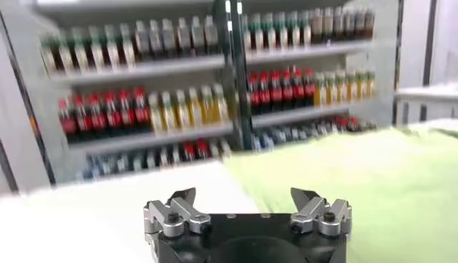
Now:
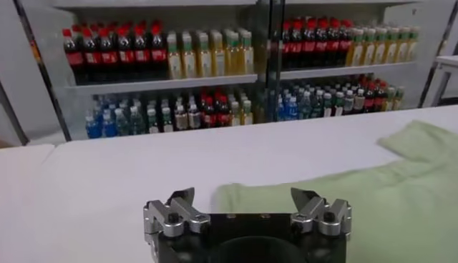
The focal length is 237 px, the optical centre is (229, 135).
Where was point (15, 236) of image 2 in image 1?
out of view
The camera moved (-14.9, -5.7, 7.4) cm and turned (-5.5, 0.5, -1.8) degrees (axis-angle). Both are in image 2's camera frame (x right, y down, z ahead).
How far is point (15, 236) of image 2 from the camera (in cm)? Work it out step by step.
Same point in image 1: out of view, so can't triangulate
Estimated depth ≈ 27.9 cm
